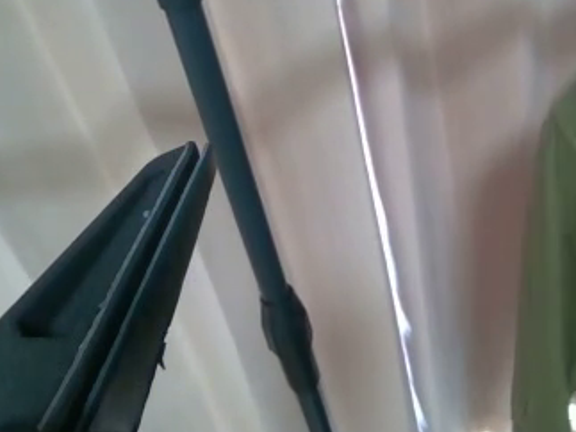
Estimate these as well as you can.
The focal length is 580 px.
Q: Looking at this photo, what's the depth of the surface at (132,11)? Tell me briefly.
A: The depth of the surface at (132,11) is 55.6 centimeters.
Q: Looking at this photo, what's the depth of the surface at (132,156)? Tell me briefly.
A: The depth of the surface at (132,156) is 64.4 centimeters.
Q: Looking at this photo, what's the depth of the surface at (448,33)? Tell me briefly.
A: The depth of the surface at (448,33) is 59.8 centimeters.
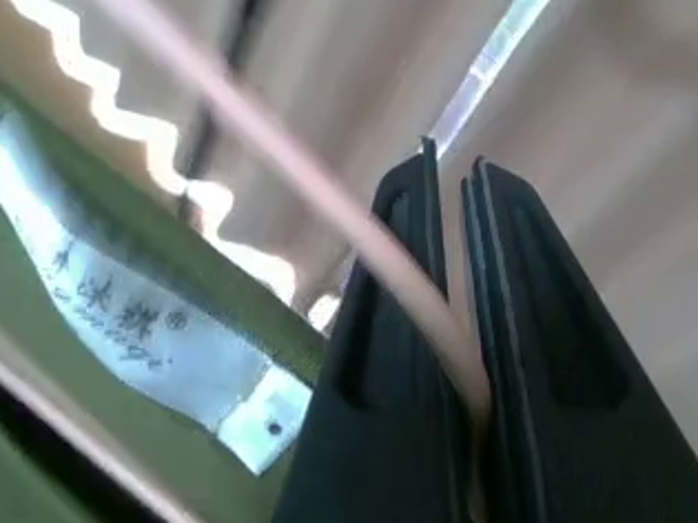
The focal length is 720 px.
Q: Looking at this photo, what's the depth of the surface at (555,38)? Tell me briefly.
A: The depth of the surface at (555,38) is 69.5 centimeters.
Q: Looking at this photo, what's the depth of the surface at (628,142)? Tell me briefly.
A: The depth of the surface at (628,142) is 70.9 centimeters.
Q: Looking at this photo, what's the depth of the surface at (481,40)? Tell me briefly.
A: The depth of the surface at (481,40) is 75.1 centimeters.
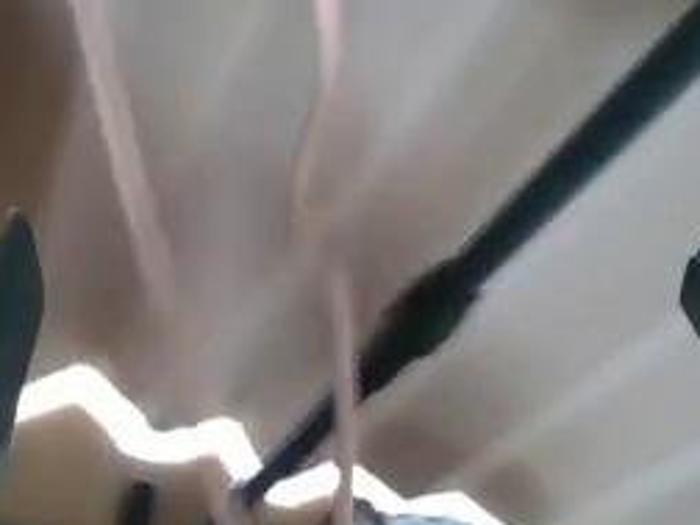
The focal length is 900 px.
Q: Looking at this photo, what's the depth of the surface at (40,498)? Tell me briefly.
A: The depth of the surface at (40,498) is 104.7 centimeters.
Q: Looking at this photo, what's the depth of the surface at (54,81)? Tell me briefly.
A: The depth of the surface at (54,81) is 71.1 centimeters.
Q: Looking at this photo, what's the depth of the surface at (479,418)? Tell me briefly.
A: The depth of the surface at (479,418) is 102.5 centimeters.
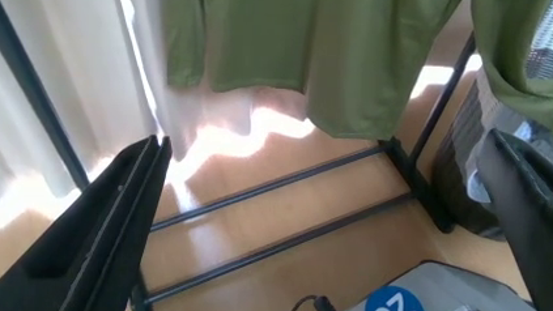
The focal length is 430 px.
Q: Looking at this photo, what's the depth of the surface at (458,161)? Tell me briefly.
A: The depth of the surface at (458,161) is 100.7 centimeters.
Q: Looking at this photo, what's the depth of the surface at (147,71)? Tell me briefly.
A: The depth of the surface at (147,71) is 87.1 centimeters.
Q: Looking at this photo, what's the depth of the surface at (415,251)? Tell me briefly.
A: The depth of the surface at (415,251) is 104.2 centimeters.
